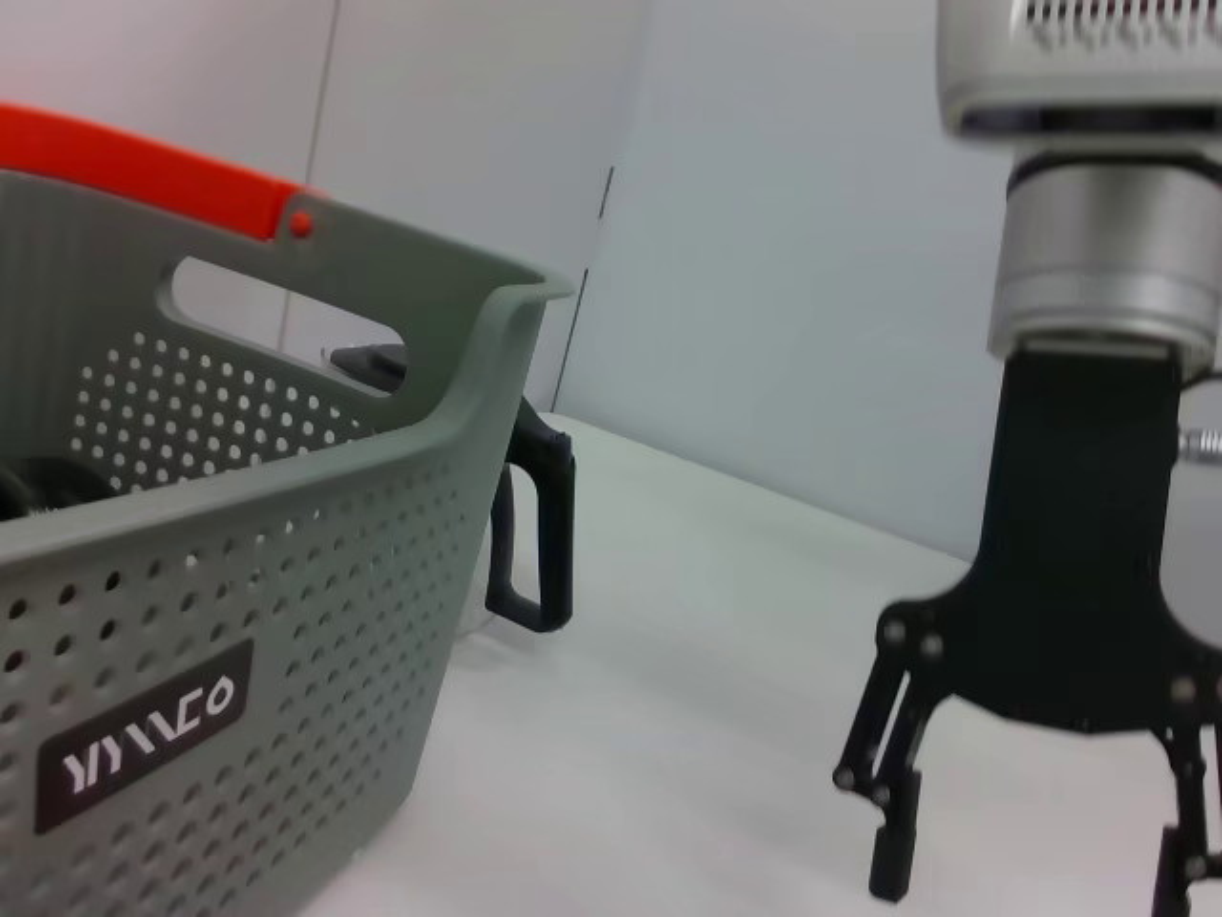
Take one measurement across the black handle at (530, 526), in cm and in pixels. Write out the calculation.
Real size: about 10.4 cm
Opposite edges: (528, 629), (534, 409)
Size in the image = sqrt((534 - 528)^2 + (629 - 409)^2) = 220 px
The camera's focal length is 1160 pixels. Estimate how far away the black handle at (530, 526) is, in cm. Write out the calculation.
Depth = focal length * real size / size in the image = 1160 * 10.4 / 220 = 54.8 cm
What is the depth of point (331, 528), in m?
0.279
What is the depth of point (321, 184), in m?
0.648
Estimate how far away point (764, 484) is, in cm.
96.7
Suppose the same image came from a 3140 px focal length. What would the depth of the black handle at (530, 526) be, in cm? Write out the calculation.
Depth = focal length * real size / size in the image = 3140 * 10.4 / 220 = 148.4 cm
